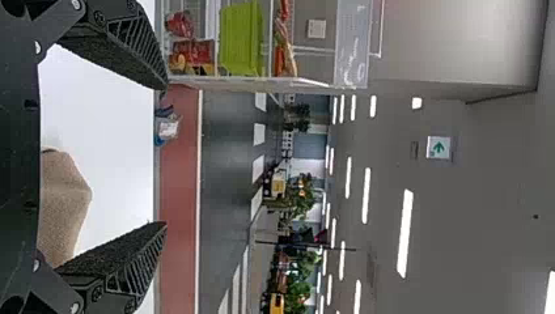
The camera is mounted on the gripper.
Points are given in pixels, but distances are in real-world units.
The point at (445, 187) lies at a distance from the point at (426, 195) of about 0.5 m.
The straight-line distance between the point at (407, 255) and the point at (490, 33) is 3.1 m.
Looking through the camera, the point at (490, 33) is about 1.9 m away.
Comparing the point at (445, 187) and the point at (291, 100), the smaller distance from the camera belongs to the point at (445, 187).
